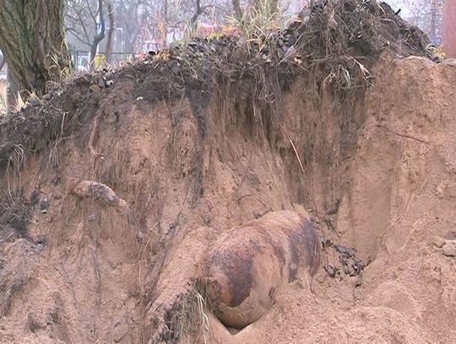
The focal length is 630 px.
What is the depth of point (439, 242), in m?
4.496
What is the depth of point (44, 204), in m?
4.785
